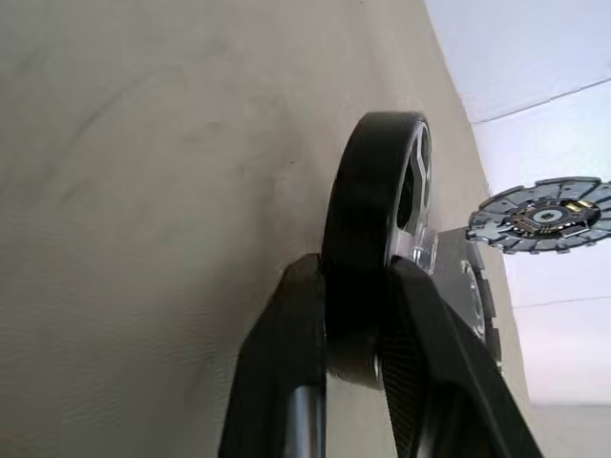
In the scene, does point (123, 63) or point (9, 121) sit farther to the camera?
point (123, 63)

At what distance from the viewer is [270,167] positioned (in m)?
0.117

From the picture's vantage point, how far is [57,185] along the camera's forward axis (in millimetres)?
63

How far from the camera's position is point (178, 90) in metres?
0.090

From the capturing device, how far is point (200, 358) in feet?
0.265

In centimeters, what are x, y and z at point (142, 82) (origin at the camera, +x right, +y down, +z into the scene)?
(-3.6, -3.4, 8.2)

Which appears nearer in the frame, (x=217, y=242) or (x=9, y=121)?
(x=9, y=121)

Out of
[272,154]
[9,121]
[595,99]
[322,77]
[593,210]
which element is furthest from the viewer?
[595,99]

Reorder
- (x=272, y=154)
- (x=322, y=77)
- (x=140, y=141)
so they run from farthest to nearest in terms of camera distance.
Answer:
1. (x=322, y=77)
2. (x=272, y=154)
3. (x=140, y=141)

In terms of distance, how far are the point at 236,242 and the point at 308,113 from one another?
74mm

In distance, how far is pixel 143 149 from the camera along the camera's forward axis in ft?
0.261

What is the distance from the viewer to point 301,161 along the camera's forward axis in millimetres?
135

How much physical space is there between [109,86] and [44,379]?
0.181 feet

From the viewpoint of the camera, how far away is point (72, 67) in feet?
0.227

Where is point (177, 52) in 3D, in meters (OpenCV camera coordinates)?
(-0.032, -0.046, 0.093)

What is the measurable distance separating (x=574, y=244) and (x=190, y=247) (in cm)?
27.3

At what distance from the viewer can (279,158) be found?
0.403 feet

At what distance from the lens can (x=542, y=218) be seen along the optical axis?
0.792ft

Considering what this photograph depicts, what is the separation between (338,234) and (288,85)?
75 mm

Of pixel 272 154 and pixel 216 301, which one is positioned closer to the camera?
pixel 216 301

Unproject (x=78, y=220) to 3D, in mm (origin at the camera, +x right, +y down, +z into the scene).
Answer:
(-40, -2, 65)

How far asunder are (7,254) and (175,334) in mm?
33

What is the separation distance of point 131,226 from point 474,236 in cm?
23.9
